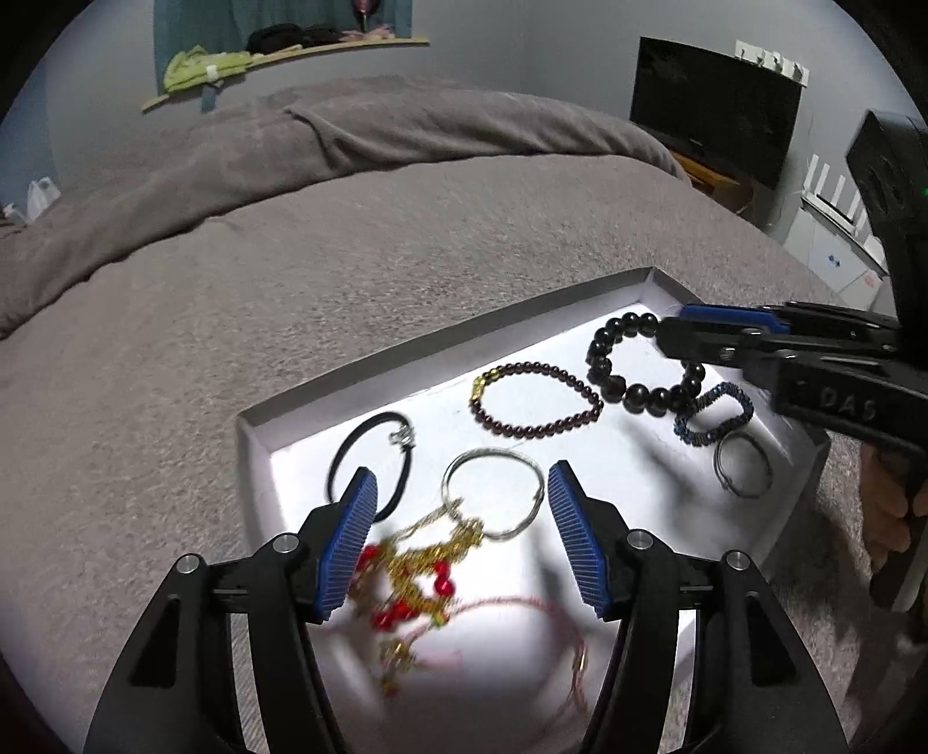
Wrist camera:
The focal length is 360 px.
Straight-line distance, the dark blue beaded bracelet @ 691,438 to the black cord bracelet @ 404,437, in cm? 16.3 cm
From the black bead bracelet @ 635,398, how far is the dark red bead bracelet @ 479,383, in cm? 9.1 cm
